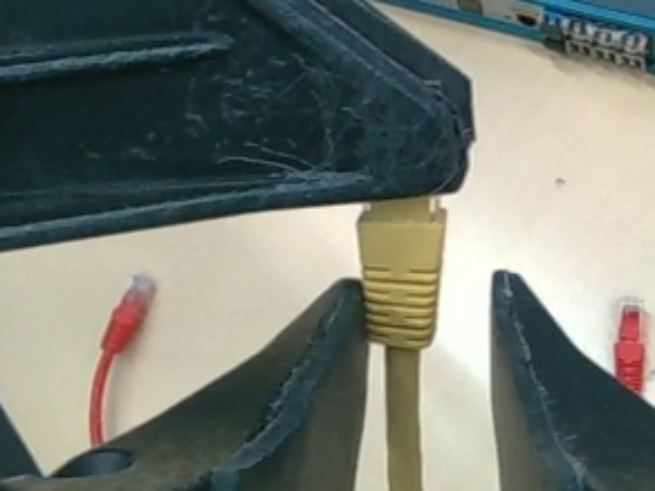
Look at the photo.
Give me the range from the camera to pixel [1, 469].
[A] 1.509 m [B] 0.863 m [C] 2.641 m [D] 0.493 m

D

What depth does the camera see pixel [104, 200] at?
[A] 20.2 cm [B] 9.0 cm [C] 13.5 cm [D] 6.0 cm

C

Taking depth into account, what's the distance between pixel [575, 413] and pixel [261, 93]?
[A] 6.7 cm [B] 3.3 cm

A

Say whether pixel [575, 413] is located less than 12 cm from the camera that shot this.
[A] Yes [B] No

A

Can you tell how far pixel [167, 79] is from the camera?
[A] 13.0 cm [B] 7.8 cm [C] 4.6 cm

A

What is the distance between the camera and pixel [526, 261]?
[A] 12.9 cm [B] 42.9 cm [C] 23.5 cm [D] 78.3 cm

B

